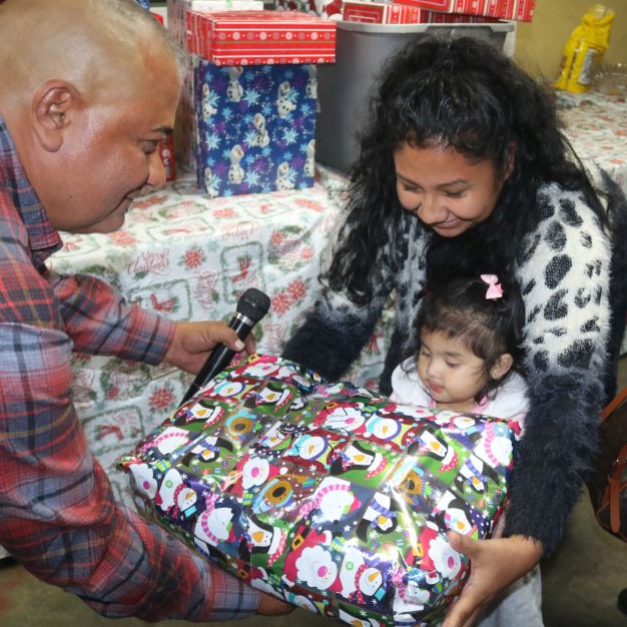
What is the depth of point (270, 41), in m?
1.668
